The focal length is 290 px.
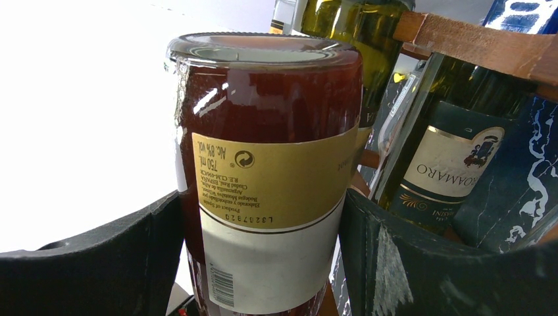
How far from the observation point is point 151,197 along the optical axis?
64.9cm

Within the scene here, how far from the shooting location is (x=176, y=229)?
0.125m

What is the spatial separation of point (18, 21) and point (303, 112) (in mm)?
779

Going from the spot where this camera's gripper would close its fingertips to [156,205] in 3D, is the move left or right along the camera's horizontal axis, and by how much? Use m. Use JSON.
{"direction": "left", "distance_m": 0.041}

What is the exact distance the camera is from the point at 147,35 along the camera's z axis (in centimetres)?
61.1

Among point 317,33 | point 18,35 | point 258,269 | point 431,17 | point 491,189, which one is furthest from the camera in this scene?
point 18,35

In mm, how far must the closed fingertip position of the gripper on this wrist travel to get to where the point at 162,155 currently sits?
557

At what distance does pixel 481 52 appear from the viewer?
0.129m

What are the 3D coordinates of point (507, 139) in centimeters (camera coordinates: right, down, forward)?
(28.6, -2.7, 35.5)

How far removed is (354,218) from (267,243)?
0.129 ft

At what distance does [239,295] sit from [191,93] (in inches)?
3.10

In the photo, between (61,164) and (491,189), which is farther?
(61,164)

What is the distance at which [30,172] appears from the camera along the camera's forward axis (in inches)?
23.99

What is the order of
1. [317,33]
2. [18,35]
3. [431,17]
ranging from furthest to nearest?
1. [18,35]
2. [317,33]
3. [431,17]

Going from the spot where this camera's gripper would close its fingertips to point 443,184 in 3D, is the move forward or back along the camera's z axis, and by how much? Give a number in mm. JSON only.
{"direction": "forward", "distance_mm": 75}

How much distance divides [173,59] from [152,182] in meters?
0.623

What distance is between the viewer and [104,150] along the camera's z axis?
0.624 metres

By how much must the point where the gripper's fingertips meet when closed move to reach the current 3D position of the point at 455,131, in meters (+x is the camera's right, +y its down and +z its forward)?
(0.138, -0.040, 0.061)

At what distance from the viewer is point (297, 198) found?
9.3cm

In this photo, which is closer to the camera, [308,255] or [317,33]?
[308,255]

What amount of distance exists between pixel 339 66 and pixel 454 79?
0.555 feet

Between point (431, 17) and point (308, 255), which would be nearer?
point (308, 255)

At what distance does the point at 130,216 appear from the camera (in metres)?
0.100

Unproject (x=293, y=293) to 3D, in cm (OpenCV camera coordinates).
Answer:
(0.5, 5.3, 11.5)

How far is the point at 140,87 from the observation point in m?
0.621

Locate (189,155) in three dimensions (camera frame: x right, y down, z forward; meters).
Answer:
(-0.029, -0.002, 0.091)

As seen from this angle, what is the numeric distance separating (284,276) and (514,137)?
381mm
